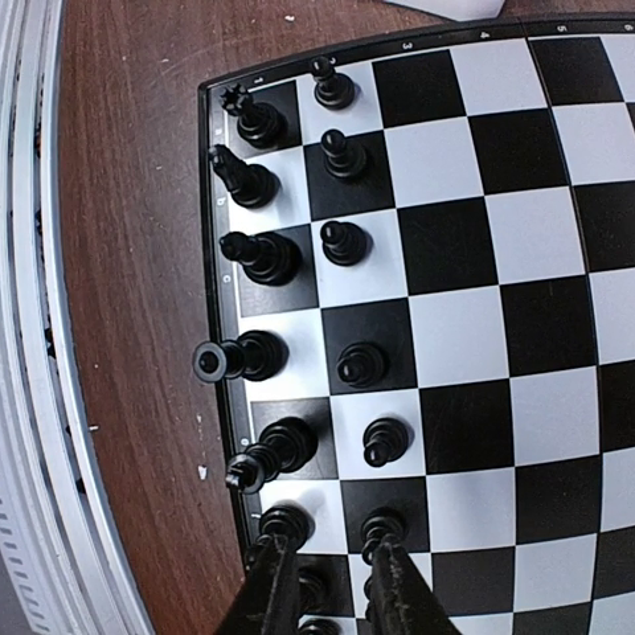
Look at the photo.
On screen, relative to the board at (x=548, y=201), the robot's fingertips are lower.
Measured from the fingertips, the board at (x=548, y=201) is 12.9 centimeters away.
